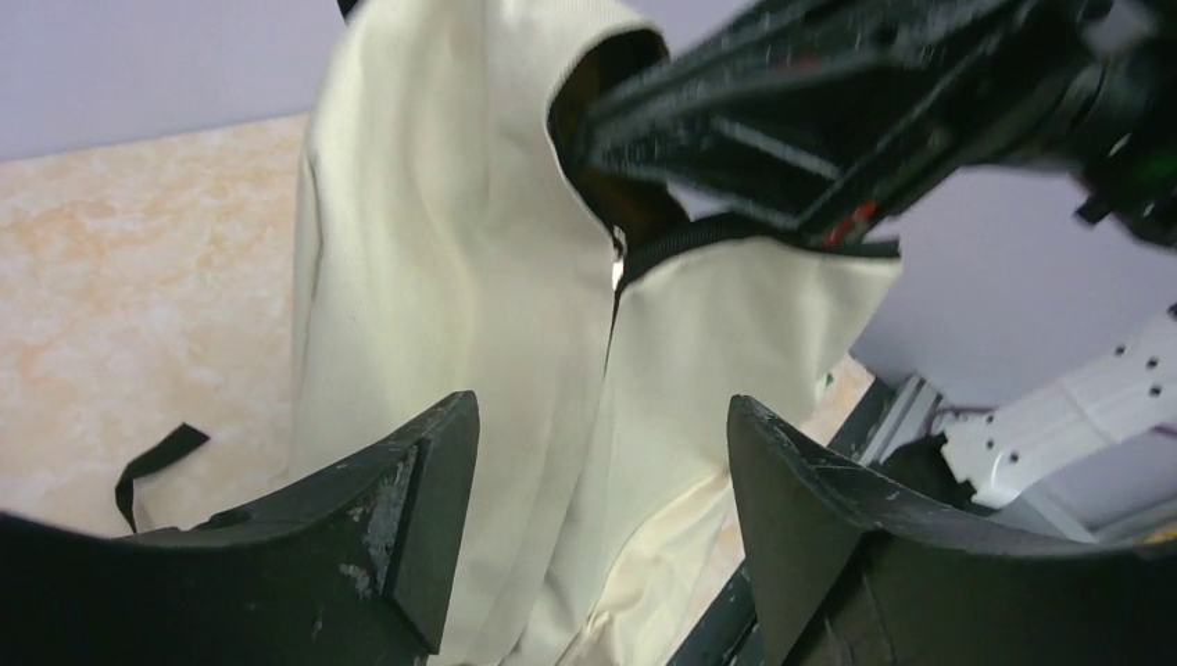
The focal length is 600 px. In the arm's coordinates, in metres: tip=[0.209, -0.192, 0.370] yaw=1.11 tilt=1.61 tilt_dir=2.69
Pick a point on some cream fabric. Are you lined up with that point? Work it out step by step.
Cream fabric: at (455, 250)
Going straight down, the gripper lands: below the picture
Offset right in the picture ≈ -0.043 m
Offset up in the picture ≈ 0.064 m
Picture right, in the arm's axes = (cos(yaw), sin(yaw)) = (cos(1.11), sin(1.11)) = (0.445, 0.896)
Picture up, in the arm's axes = (-sin(yaw), cos(yaw)) = (-0.896, 0.445)
Move = offset right × picture right + offset up × picture up = -0.043 × (0.445, 0.896) + 0.064 × (-0.896, 0.445) = (-0.076, -0.010) m
Target = tip + move = (0.209, -0.192) + (-0.076, -0.010) = (0.133, -0.202) m
Distance to move = √((-0.076)² + (-0.010)²) = 0.077 m
Lined up (within 0.02 m)? 0.077 ≥ 0.02, so no
